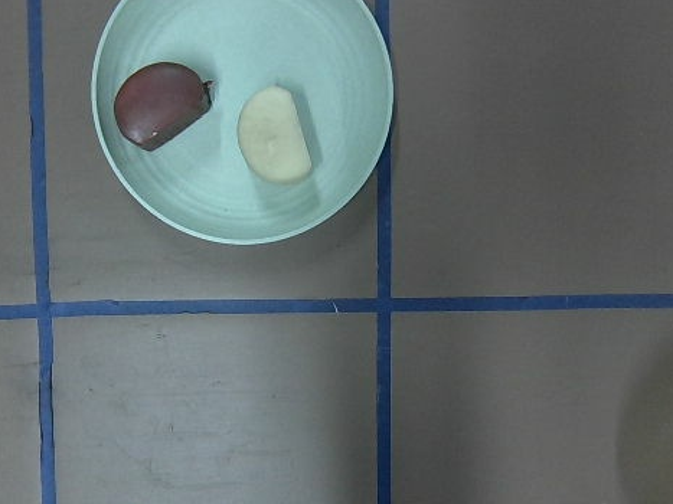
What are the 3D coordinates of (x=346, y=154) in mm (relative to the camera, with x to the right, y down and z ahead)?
(7, -68, 469)

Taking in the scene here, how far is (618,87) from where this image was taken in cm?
48.8

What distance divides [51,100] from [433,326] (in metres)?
0.313

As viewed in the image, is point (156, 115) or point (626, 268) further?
point (626, 268)

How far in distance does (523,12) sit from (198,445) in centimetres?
38.3

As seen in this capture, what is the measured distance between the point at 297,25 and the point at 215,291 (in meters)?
0.194

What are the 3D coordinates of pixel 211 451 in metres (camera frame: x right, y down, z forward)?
(-0.090, 0.144, 0.469)

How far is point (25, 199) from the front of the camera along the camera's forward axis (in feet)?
1.510

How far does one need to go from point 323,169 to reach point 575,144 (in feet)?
0.588

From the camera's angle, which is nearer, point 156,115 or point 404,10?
point 156,115

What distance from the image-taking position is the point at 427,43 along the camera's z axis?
1.571 ft

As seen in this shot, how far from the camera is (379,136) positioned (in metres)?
0.456

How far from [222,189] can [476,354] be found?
216 millimetres

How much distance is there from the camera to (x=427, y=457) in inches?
18.87

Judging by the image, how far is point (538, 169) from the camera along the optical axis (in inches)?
19.07

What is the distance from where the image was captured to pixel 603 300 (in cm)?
48.8

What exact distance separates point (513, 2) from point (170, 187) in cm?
27.3

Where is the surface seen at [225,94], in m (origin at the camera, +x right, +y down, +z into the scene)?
(-0.078, -0.110, 0.467)

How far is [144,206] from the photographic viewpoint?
0.439 meters

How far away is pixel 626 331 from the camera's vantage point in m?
0.489

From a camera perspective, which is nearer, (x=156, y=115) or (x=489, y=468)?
(x=156, y=115)
